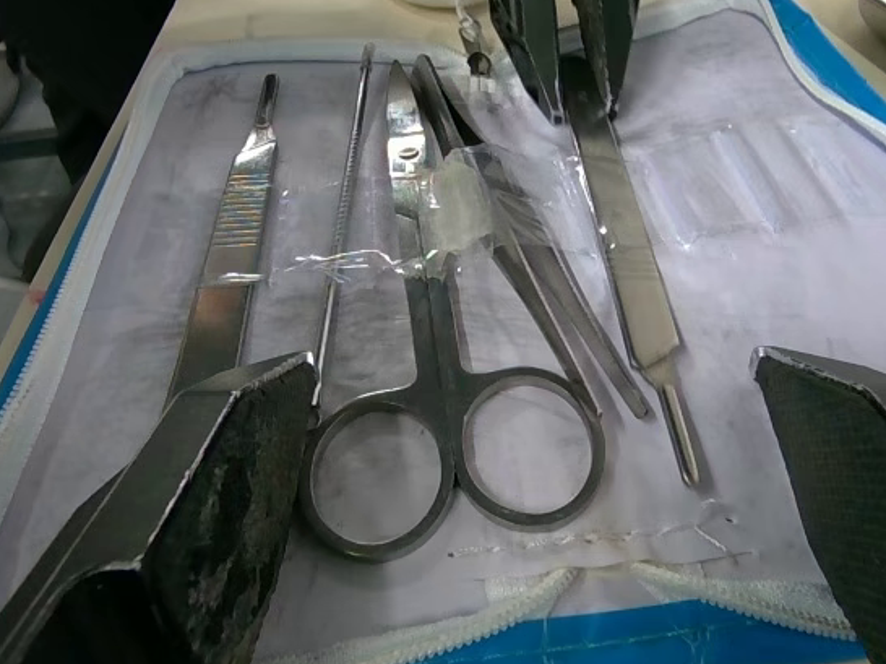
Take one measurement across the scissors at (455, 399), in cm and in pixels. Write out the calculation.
Physical size: about 4.3 cm
Endpoints: (318, 426), (580, 375)
Apparent size = sqrt((580 - 318)^2 + (426 - 375)^2) = 267 px
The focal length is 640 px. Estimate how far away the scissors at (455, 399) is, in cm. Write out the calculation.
Depth = focal length * physical size / apparent size = 640 * 4.3 / 267 = 10.3 cm
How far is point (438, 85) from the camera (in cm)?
16.3
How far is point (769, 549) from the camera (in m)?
0.09
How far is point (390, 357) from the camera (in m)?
0.11
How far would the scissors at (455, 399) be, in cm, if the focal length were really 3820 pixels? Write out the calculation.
Depth = focal length * physical size / apparent size = 3820 * 4.3 / 267 = 61.5 cm
